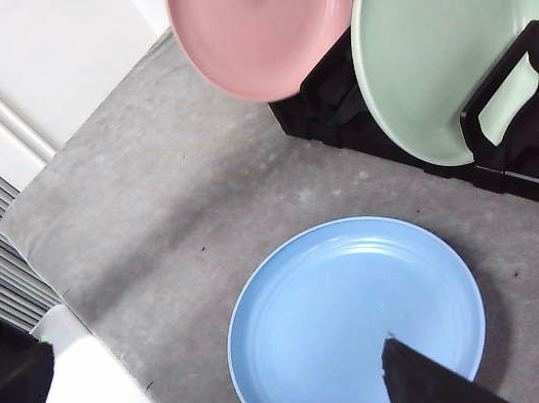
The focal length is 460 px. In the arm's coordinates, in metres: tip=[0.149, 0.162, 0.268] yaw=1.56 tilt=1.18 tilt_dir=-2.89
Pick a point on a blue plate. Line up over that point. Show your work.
Blue plate: pixel (354, 332)
Where the gripper would land: below the picture
Error right in the picture ≈ -0.020 m
Error up in the picture ≈ 0.136 m
Picture right, in the arm's axes = (cos(yaw), sin(yaw)) = (cos(1.56), sin(1.56)) = (0.011, 1.000)
Picture up, in the arm's axes = (-sin(yaw), cos(yaw)) = (-1.000, 0.011)
Move = error right × picture right + error up × picture up = -0.020 × (0.011, 1.000) + 0.136 × (-1.000, 0.011) = (-0.136, -0.019) m
New position = tip + move = (0.149, 0.162) + (-0.136, -0.019) = (0.013, 0.143) m
Distance to move = √((-0.136)² + (-0.019)²) = 0.137 m
Lined up to begin with (within 0.02 m)? 0.137 ≥ 0.02, so no
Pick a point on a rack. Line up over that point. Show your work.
Rack: pixel (313, 114)
Where the gripper would land: below the picture
Error right in the picture ≈ -0.002 m
Error up in the picture ≈ 0.375 m
Picture right, in the arm's axes = (cos(yaw), sin(yaw)) = (cos(1.56), sin(1.56)) = (0.011, 1.000)
Picture up, in the arm's axes = (-sin(yaw), cos(yaw)) = (-1.000, 0.011)
Move = error right × picture right + error up × picture up = -0.002 × (0.011, 1.000) + 0.375 × (-1.000, 0.011) = (-0.375, 0.002) m
New position = tip + move = (0.149, 0.162) + (-0.375, 0.002) = (-0.226, 0.164) m
Distance to move = √((-0.375)² + 0.002²) = 0.375 m
Lined up to begin with (within 0.02 m)? 0.375 ≥ 0.02, so no
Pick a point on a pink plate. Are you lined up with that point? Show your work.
Pink plate: pixel (257, 42)
Where the gripper would land: below the picture
Error right in the picture ≈ -0.026 m
Error up in the picture ≈ 0.428 m
Picture right, in the arm's axes = (cos(yaw), sin(yaw)) = (cos(1.56), sin(1.56)) = (0.011, 1.000)
Picture up, in the arm's axes = (-sin(yaw), cos(yaw)) = (-1.000, 0.011)
Move = error right × picture right + error up × picture up = -0.026 × (0.011, 1.000) + 0.428 × (-1.000, 0.011) = (-0.428, -0.021) m
New position = tip + move = (0.149, 0.162) + (-0.428, -0.021) = (-0.279, 0.141) m
Distance to move = √((-0.428)² + (-0.021)²) = 0.429 m
Lined up (within 0.02 m)? 0.429 ≥ 0.02, so no
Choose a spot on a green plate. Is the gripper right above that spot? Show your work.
Green plate: pixel (426, 72)
Where the gripper would land: below the picture
Error right in the picture ≈ 0.101 m
Error up in the picture ≈ 0.290 m
Picture right, in the arm's axes = (cos(yaw), sin(yaw)) = (cos(1.56), sin(1.56)) = (0.011, 1.000)
Picture up, in the arm's axes = (-sin(yaw), cos(yaw)) = (-1.000, 0.011)
Move = error right × picture right + error up × picture up = 0.101 × (0.011, 1.000) + 0.290 × (-1.000, 0.011) = (-0.289, 0.104) m
New position = tip + move = (0.149, 0.162) + (-0.289, 0.104) = (-0.140, 0.266) m
Distance to move = √((-0.289)² + 0.104²) = 0.307 m
Lined up (within 0.02 m)? 0.307 ≥ 0.02, so no
